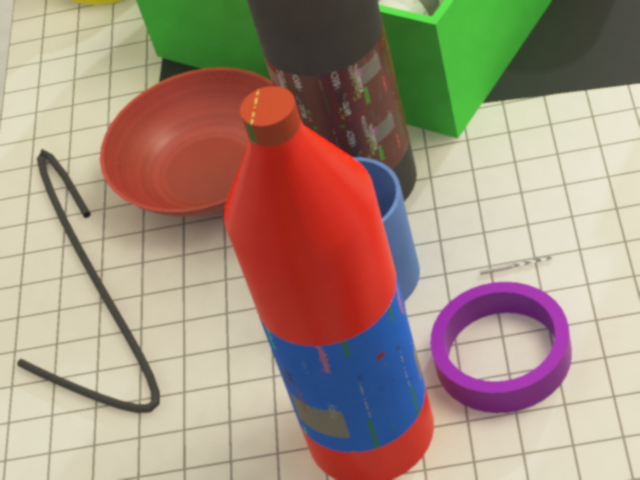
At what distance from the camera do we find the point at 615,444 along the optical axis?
3.335 feet

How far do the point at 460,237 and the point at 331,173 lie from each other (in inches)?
12.54

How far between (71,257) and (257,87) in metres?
0.203

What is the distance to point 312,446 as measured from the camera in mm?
1030

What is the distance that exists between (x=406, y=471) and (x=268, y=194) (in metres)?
0.269

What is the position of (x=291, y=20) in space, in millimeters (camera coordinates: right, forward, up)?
(-19, 1041, 147)

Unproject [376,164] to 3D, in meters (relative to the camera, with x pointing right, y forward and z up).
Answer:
(0.040, 1.103, 0.053)

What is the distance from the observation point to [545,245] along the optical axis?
1.138 metres

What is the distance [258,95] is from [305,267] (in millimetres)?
100

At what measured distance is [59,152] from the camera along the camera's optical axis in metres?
1.312

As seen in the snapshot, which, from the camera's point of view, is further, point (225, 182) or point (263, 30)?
point (225, 182)

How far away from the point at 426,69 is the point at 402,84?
0.035 meters

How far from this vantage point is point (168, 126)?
128.5cm

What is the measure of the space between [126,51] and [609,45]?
424 millimetres

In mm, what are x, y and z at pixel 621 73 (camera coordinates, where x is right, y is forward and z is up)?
(240, 1238, 132)

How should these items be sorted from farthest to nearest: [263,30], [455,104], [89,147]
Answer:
1. [89,147]
2. [455,104]
3. [263,30]

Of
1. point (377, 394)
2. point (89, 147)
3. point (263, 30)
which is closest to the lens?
point (377, 394)

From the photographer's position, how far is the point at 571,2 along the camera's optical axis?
4.279ft

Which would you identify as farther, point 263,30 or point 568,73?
point 568,73

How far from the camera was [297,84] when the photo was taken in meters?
1.089

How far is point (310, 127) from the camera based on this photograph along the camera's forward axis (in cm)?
112.0

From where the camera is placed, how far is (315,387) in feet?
3.138
